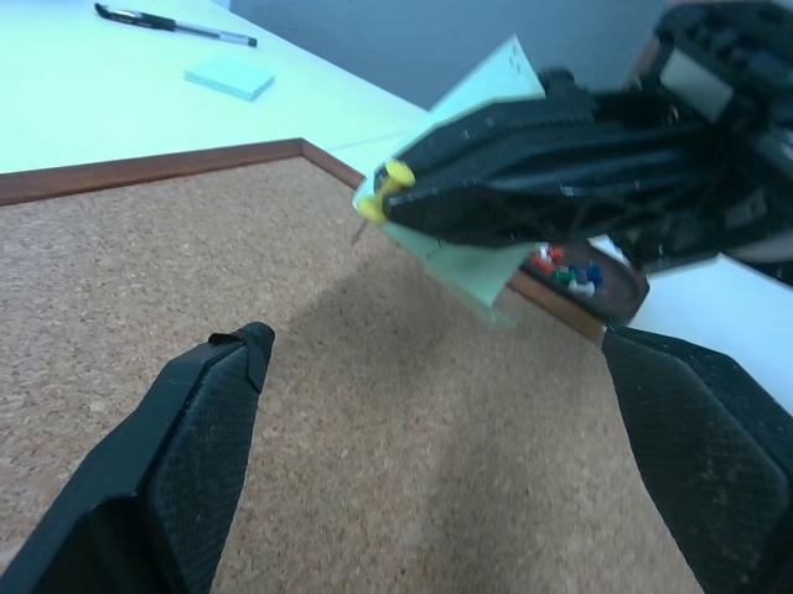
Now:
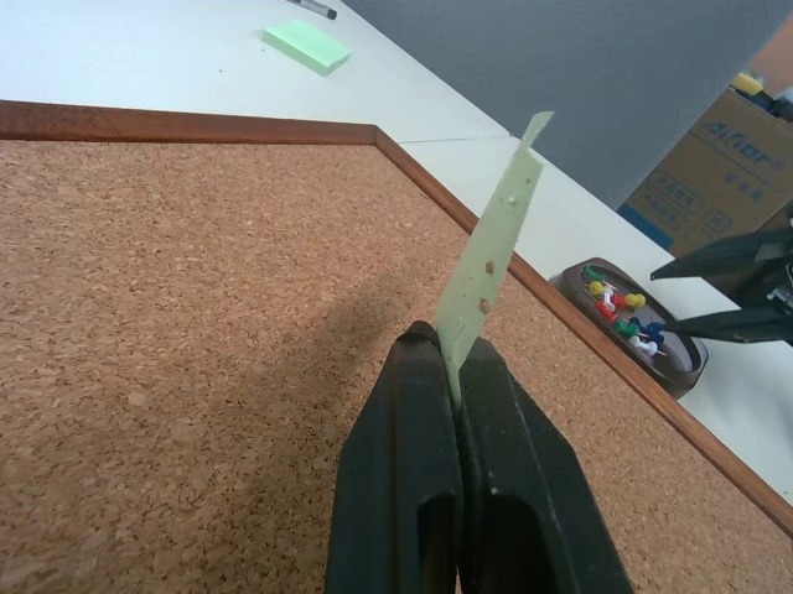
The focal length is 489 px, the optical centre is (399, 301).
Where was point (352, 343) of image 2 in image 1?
[292, 331]
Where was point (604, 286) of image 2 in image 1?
[540, 244]
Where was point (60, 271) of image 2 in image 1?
[15, 316]
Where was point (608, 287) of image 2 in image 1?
[545, 244]
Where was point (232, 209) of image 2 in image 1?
[168, 237]
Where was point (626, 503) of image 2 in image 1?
[565, 424]
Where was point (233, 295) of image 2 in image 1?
[176, 309]
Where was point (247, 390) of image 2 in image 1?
hidden
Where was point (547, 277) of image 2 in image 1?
hidden
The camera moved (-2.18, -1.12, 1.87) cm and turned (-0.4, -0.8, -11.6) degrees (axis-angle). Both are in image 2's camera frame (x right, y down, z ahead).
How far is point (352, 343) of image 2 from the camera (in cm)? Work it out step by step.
Match in image 1: (292, 331)
Lens distortion: small
Corrected for the turn = (292, 331) rotated by (0.4, 0.8, 11.6) degrees = (296, 306)
Disparity in x = 296 - 352 = -56 px
Pixels from centre = 296 - 399 = -103 px
Depth = (focal length × move right - pixels from centre × move ahead) / disparity = (489 × (-2.18) - (-103) × 1.87) / (-56) = (-1066.02 - (-192.61)) / (-56) = -873.41 / (-56) = 15.6 cm
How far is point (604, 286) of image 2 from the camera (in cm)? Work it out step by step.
Match in image 1: (540, 244)
Lens distortion: small
Corrected for the turn = (540, 244) rotated by (0.4, 0.8, 11.6) degrees = (556, 271)
Disparity in x = 556 - 604 = -48 px
Pixels from centre = 556 - 399 = 157 px
Depth = (focal length × move right - pixels from centre × move ahead) / disparity = (489 × (-2.18) - 157 × 1.87) / (-48) = (-1066.02 - 293.59) / (-48) = -1359.61 / (-48) = 28.3 cm
